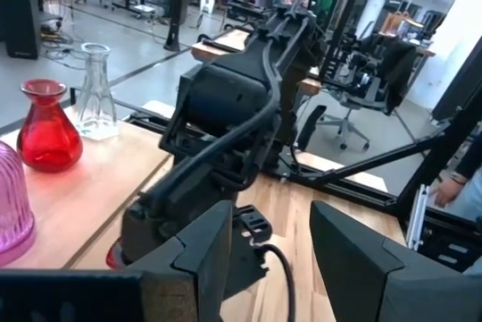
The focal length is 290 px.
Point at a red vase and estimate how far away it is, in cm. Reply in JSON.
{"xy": [49, 143], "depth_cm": 34.0}
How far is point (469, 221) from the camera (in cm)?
77.7
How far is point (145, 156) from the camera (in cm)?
43.3
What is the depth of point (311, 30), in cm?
35.8
